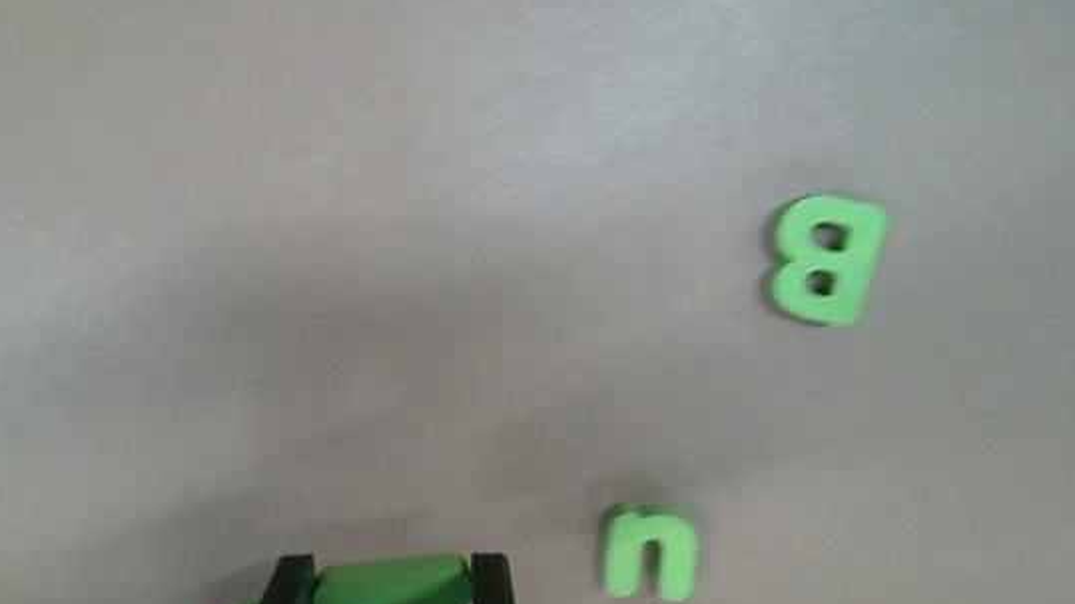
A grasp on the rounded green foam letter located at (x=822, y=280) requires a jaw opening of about 2.5 centimeters.
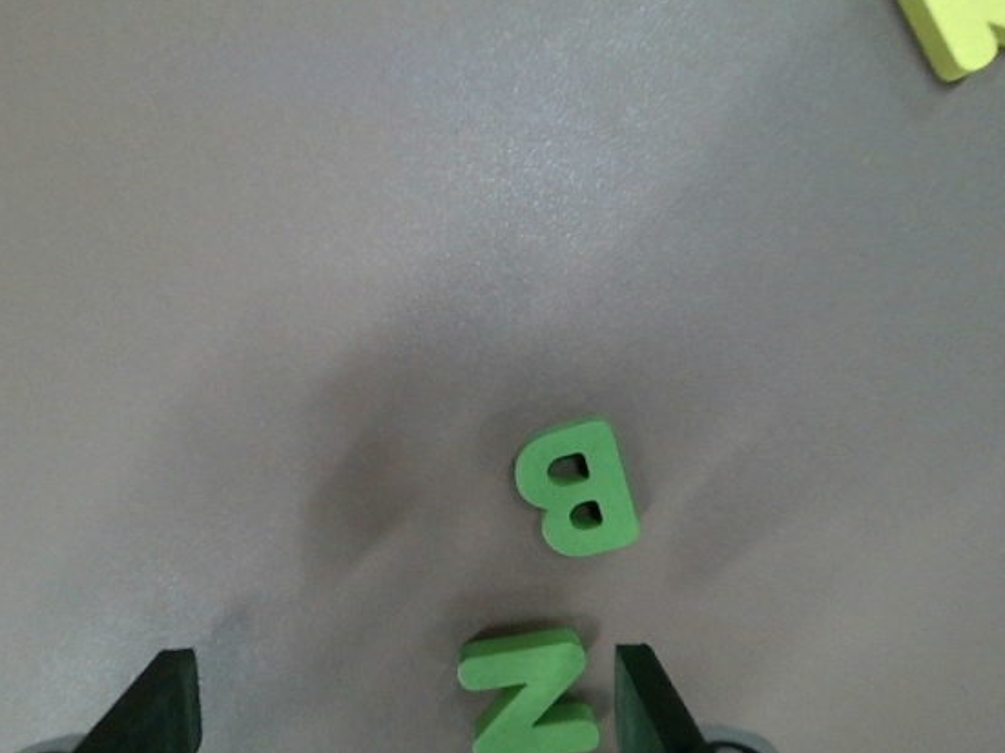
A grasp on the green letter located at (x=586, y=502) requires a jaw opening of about 2.3 centimeters.
